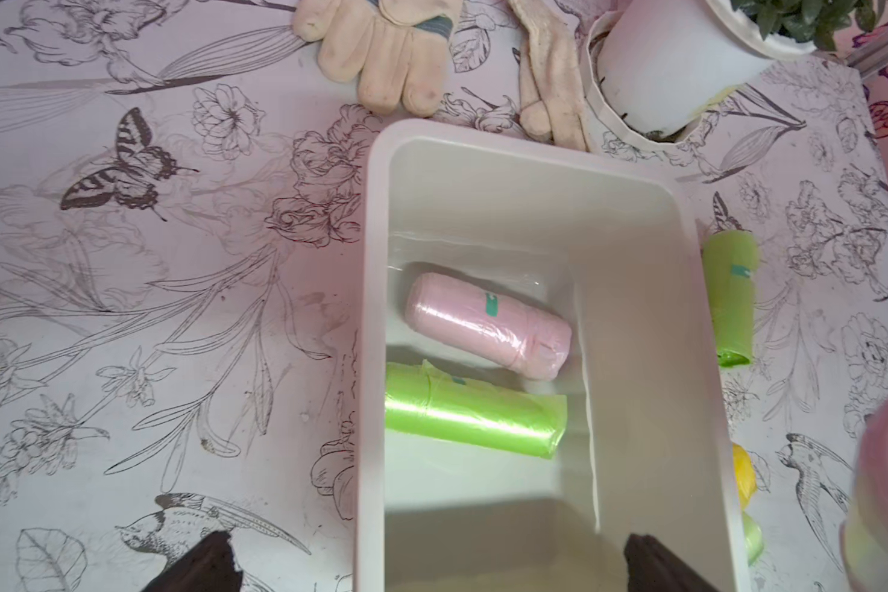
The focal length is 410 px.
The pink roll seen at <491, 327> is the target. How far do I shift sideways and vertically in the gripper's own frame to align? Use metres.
The gripper should go 0.045 m to the right and 0.053 m down.
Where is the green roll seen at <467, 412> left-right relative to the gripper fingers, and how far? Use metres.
0.025 m to the right, more or less.
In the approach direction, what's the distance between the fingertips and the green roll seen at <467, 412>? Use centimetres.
17.4 cm ahead.
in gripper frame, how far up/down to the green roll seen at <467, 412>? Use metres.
You'd move 0.095 m down.
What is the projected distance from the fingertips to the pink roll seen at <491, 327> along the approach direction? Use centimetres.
22.1 cm forward.
